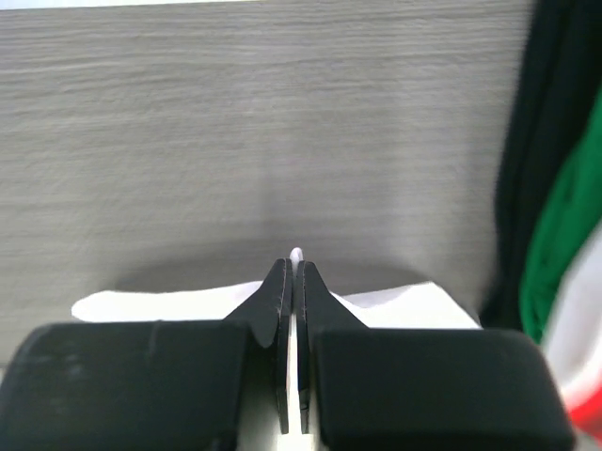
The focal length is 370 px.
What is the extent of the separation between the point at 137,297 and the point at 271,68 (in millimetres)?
171

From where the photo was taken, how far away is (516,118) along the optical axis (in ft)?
0.76

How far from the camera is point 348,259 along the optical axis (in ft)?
0.78

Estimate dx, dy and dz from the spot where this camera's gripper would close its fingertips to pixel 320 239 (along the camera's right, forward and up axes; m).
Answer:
(0.014, 0.087, 0.009)

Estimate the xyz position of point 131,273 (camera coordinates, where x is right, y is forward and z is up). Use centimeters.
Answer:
(-11.1, 23.8, -3.2)

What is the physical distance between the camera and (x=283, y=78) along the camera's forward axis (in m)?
0.24

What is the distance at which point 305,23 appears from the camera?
23.5cm

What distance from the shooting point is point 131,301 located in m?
0.24

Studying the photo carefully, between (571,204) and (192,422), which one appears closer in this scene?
(192,422)

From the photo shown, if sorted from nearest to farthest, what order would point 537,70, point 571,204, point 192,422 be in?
point 192,422 < point 571,204 < point 537,70

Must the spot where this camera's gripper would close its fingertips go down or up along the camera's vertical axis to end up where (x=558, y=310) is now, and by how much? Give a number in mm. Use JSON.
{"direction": "down", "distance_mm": 21}

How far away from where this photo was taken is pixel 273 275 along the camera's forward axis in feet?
0.40

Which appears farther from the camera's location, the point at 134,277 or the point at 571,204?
the point at 134,277

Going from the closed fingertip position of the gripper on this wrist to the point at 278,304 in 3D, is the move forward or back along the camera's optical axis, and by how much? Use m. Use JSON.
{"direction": "back", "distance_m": 0.055}

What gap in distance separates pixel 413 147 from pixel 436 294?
0.314 feet

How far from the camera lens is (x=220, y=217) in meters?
0.24

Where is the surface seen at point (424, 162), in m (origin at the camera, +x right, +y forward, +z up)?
(0.078, 0.235, 0.040)

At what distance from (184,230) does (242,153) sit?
62mm

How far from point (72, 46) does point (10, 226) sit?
12.5 centimetres

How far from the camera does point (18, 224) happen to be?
239mm

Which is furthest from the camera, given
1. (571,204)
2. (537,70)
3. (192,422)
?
(537,70)

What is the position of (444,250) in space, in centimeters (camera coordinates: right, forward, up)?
(9.1, 23.6, -1.6)

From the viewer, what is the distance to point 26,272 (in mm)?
239

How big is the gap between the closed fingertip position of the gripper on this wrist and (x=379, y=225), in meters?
0.10

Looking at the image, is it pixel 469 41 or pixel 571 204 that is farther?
pixel 469 41

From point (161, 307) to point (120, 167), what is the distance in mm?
94

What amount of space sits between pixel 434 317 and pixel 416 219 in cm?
6.2
